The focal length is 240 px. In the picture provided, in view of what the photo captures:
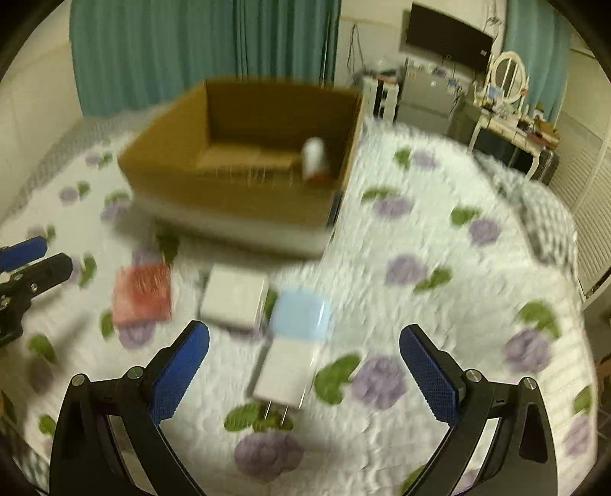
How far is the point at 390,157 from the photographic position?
0.310 meters

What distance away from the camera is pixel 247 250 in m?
0.240

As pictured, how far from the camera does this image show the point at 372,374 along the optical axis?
16.2 centimetres

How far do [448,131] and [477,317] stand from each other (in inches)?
83.93

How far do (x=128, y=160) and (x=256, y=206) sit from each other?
0.501 ft

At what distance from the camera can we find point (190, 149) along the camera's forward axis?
27.8 centimetres

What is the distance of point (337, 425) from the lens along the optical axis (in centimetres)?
13.6

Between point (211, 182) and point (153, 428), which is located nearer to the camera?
point (153, 428)

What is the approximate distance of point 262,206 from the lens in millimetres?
172

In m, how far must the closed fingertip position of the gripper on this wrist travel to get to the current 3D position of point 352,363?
0.074

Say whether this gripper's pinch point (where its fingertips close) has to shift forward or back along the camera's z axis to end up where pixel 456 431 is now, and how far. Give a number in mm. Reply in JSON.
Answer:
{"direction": "back", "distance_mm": 88}

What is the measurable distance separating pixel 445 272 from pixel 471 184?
16.6cm

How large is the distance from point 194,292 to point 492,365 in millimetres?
266

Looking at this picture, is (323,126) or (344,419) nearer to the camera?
(344,419)

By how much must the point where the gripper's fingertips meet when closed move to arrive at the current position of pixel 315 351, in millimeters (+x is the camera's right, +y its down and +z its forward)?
(7, 38, 43)

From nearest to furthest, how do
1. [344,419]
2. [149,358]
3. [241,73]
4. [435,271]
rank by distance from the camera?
[344,419] < [149,358] < [435,271] < [241,73]

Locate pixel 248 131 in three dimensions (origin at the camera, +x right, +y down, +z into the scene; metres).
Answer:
(-0.085, -0.186, 0.309)

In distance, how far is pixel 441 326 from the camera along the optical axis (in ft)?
0.540

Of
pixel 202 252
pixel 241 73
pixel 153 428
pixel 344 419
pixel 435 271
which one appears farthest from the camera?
pixel 241 73

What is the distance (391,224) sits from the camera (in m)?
0.249

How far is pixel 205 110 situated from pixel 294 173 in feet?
0.555

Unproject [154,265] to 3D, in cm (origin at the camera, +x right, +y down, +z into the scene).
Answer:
(-16.0, 1.0, 21.5)

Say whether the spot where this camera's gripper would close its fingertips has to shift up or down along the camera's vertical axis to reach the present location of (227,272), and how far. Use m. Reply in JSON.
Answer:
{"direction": "up", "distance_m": 0.022}

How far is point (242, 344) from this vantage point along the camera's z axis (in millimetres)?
187

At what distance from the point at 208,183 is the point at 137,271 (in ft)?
0.449

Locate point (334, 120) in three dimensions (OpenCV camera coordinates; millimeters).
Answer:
(38, -177, 270)

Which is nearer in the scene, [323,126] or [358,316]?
[358,316]
